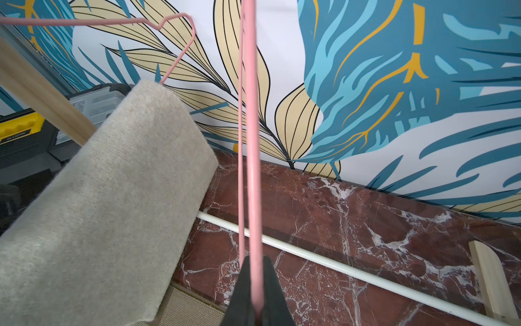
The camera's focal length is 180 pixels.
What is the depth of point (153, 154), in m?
0.240
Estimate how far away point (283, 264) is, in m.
0.333
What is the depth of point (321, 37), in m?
0.239
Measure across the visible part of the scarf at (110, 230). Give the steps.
Actual span ≈ 22.1 cm
Opposite edges: (53, 179), (169, 283)
Span in pixels = √((169 − 53)² + (283 − 179)²) = 156 px
